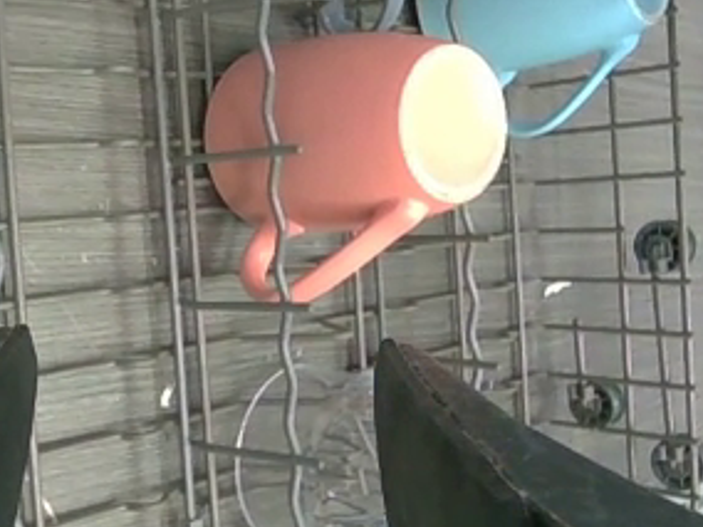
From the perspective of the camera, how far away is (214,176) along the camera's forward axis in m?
0.406

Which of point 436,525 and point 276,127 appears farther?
point 276,127

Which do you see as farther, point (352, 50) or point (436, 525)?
point (352, 50)

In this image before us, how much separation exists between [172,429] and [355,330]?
0.390 feet

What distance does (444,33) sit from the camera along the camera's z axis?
1.661ft

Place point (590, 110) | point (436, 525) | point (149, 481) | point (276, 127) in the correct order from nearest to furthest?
point (436, 525)
point (276, 127)
point (149, 481)
point (590, 110)

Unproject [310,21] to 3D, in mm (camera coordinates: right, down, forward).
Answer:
(-20, -116, 461)

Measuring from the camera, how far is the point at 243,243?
43.1cm

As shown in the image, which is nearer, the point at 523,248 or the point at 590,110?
the point at 523,248

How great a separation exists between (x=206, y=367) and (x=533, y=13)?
23.1 centimetres

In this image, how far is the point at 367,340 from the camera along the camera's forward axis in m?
0.493

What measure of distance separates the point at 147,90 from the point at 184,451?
0.497 feet

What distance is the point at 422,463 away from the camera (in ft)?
0.377

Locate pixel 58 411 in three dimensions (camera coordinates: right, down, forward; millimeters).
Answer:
(-112, 57, 361)

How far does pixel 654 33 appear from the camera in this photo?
727 millimetres

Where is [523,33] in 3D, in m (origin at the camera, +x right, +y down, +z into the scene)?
(0.083, -0.113, 0.488)

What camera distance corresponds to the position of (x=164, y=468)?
0.400 meters

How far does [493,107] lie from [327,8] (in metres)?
0.108

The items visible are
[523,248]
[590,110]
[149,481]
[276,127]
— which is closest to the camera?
[276,127]

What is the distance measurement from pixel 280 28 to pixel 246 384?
6.49 inches

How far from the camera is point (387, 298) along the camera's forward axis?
506mm

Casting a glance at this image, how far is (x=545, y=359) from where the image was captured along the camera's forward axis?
2.022 ft

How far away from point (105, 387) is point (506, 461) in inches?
11.97
